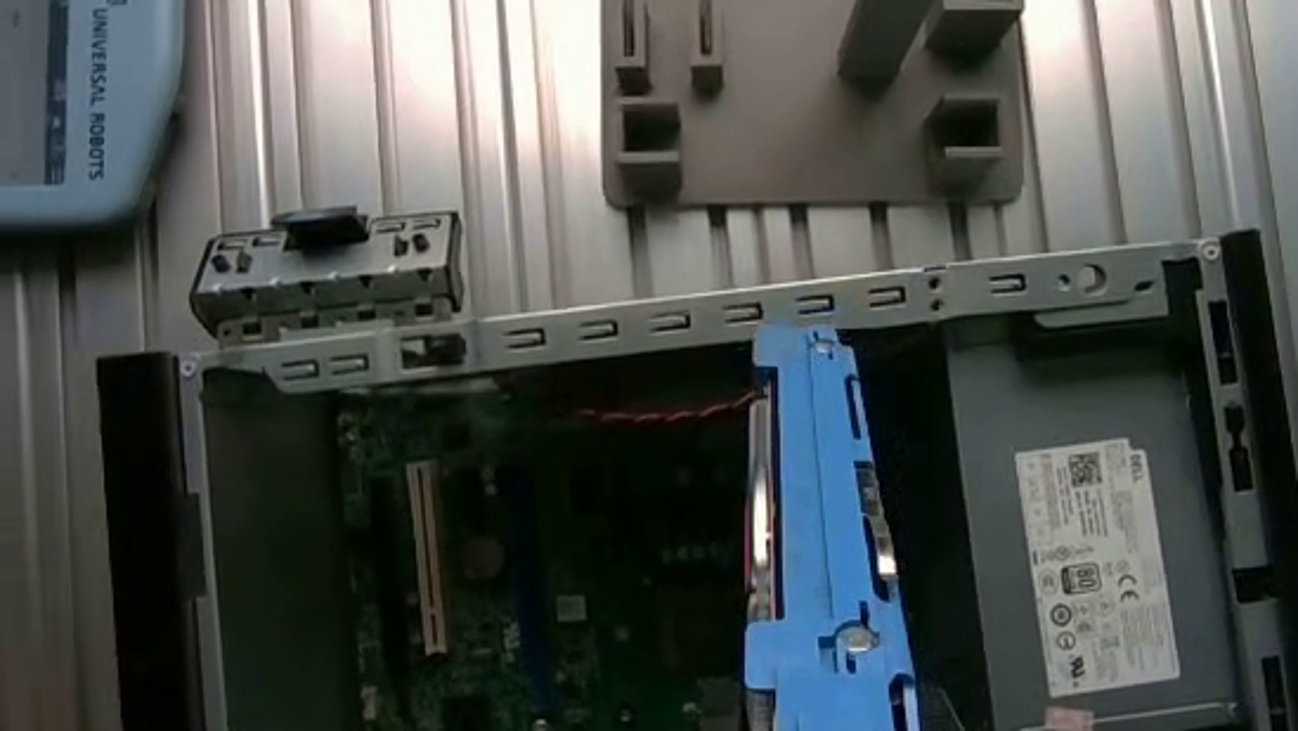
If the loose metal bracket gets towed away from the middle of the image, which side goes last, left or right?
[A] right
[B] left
[A] right

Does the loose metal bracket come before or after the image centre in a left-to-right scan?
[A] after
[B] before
[B] before

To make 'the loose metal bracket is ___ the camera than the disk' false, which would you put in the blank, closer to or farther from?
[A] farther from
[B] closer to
[B] closer to

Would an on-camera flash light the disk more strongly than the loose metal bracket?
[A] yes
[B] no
[A] yes

